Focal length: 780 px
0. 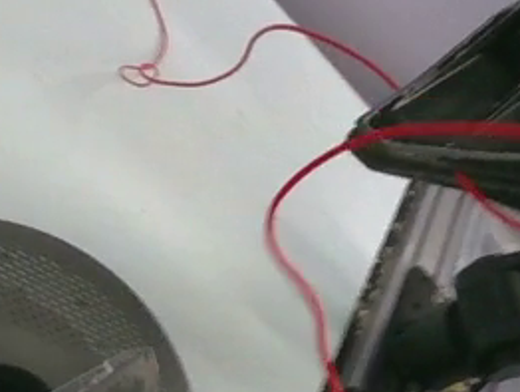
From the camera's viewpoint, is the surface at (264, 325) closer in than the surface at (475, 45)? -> No.
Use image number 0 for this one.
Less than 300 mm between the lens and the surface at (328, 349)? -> No.
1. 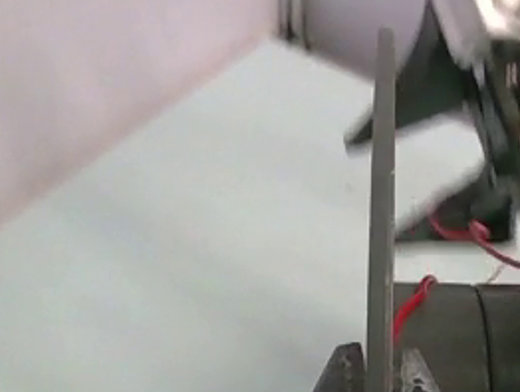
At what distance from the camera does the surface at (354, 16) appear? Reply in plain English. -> Relative to the camera, the surface at (354, 16) sits at a depth of 1014 mm.
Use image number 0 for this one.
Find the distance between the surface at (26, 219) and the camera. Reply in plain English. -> The image puts the surface at (26, 219) at a depth of 490 mm.
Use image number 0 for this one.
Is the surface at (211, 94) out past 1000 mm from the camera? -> No.
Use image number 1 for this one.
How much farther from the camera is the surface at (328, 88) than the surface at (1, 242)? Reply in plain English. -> The distance from the camera to the surface at (328, 88) exceeds that to the surface at (1, 242) by 178 mm.
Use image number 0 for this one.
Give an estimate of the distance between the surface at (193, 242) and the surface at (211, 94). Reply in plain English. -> The surface at (193, 242) and the surface at (211, 94) sit about 146 mm from each other.
